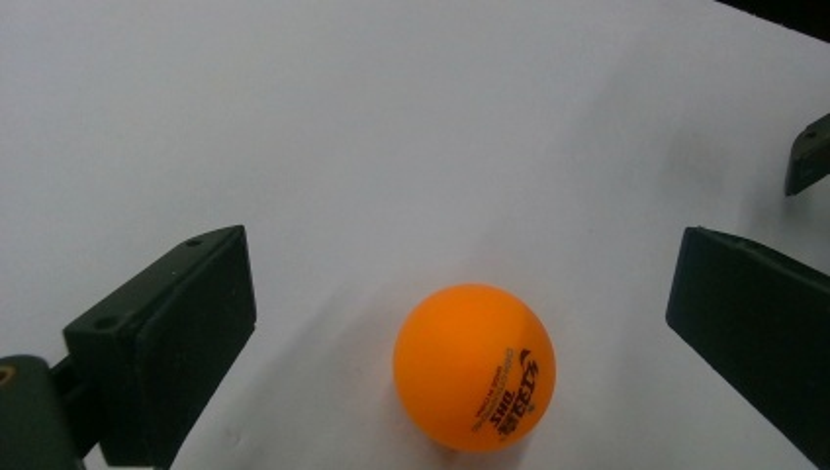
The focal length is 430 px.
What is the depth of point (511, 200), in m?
0.17
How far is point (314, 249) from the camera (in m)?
0.14
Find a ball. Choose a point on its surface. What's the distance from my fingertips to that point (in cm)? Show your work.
Where the fingertips would meet: at (453, 242), depth ≈ 11.2 cm
Ball: at (474, 369), depth ≈ 9.0 cm
Ahead = object depth - fingertip depth = 9.0 - 11.2 = -2.2 cm
Right of the fingertips ≈ 0.3 cm
Down from the fingertips ≈ 2.7 cm
Total distance = √(ahead² + right² + down²) = √((-2.2)² + 0.3² + 2.7²) = 3.5 cm
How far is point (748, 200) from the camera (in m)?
0.19
